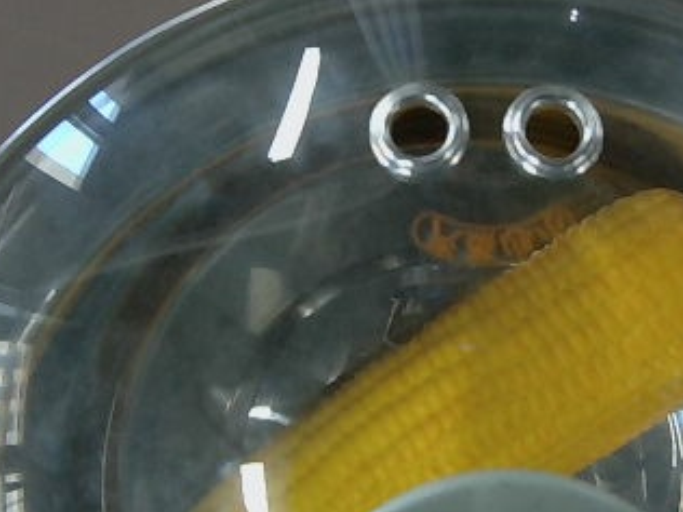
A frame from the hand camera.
From this vantage point, how far off is the spot at <232, 238>? Measure in millimeters. Digits only. Answer: 220
how far is the spot at <368, 126> from the lid @ <119, 368> in real life
Measure in millimeters. Digits only. Answer: 76
At what distance from the camera does the corn @ <530, 368> appear? Measure in millimeters. Digits only. Answer: 225
How far from the camera would you say the lid @ <119, 368> is? Measure in millimeters. Digits only. Answer: 223
Tell me how far it is between the spot at <485, 22> and the corn @ <530, 368>. Measure in millimeters. Digits only. Answer: 81
what depth is the spot at <485, 22> at
Measure in millimeters. Digits only. Answer: 187
